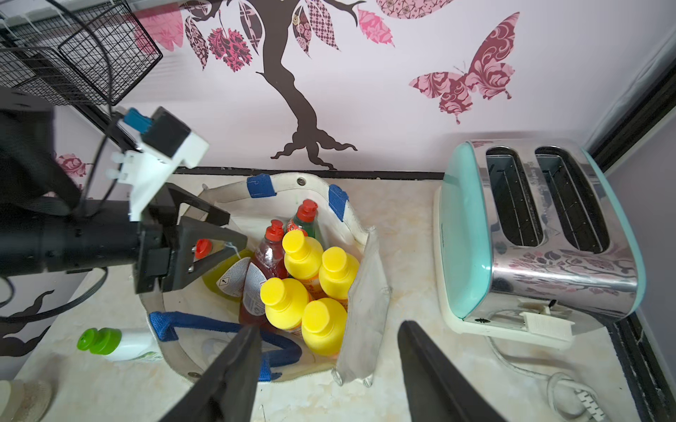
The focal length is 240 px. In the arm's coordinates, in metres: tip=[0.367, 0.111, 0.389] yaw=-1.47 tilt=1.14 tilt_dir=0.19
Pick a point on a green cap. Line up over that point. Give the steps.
Green cap: pixel (99, 341)
Where the gripper would land: (363, 375)
Gap right in the picture ~ -0.352 m
Gap up in the picture ~ 0.038 m
Picture right, in the arm's axes = (cos(yaw), sin(yaw)) = (cos(-1.47), sin(-1.47)) = (0.101, -0.995)
Picture up, in the arm's axes = (-sin(yaw), cos(yaw)) = (0.995, 0.101)
Move = gap right * picture right + gap up * picture up = -0.352 * (0.101, -0.995) + 0.038 * (0.995, 0.101) = (0.002, 0.354) m
Goal = tip + move = (0.367, 0.111) + (0.002, 0.354) = (0.369, 0.465) m
Length of the move = sqrt(0.002**2 + 0.354**2) = 0.354 m
Already lined up (within 0.02 m)? 0.354 >= 0.02, so no
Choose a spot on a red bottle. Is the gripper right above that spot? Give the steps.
Red bottle: pixel (266, 267)
Where the gripper would land: (363, 375)
Gap right in the picture ~ -0.158 m
Gap up in the picture ~ 0.149 m
Picture right, in the arm's axes = (cos(yaw), sin(yaw)) = (cos(-1.47), sin(-1.47)) = (0.101, -0.995)
Picture up, in the arm's axes = (-sin(yaw), cos(yaw)) = (0.995, 0.101)
Move = gap right * picture right + gap up * picture up = -0.158 * (0.101, -0.995) + 0.149 * (0.995, 0.101) = (0.132, 0.172) m
Goal = tip + move = (0.367, 0.111) + (0.132, 0.172) = (0.499, 0.283) m
Length of the move = sqrt(0.132**2 + 0.172**2) = 0.217 m
Lined up (within 0.02 m)? 0.217 >= 0.02, so no
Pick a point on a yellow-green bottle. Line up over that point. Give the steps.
Yellow-green bottle: pixel (325, 315)
Where the gripper would land: (363, 375)
Gap right in the picture ~ -0.032 m
Gap up in the picture ~ 0.043 m
Picture right, in the arm's axes = (cos(yaw), sin(yaw)) = (cos(-1.47), sin(-1.47)) = (0.101, -0.995)
Picture up, in the arm's axes = (-sin(yaw), cos(yaw)) = (0.995, 0.101)
Move = gap right * picture right + gap up * picture up = -0.032 * (0.101, -0.995) + 0.043 * (0.995, 0.101) = (0.040, 0.036) m
Goal = tip + move = (0.367, 0.111) + (0.040, 0.036) = (0.407, 0.147) m
Length of the move = sqrt(0.040**2 + 0.036**2) = 0.054 m
Already lined up (within 0.02 m)? 0.054 >= 0.02, so no
